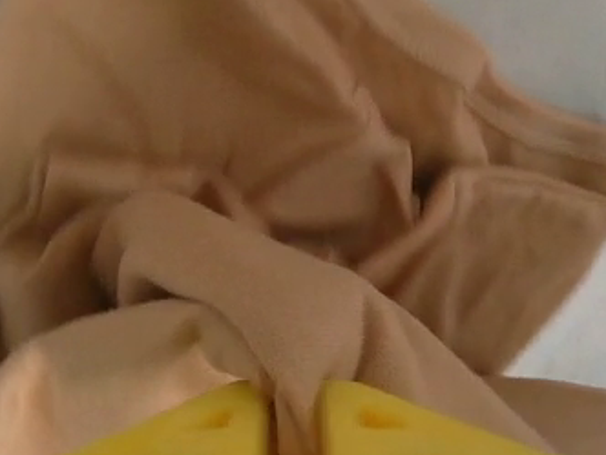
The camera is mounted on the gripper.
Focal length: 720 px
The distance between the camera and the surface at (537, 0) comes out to 19.7 centimeters.
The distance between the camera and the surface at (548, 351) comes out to 32.6 centimeters.
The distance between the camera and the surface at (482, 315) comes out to 25.4 centimeters.
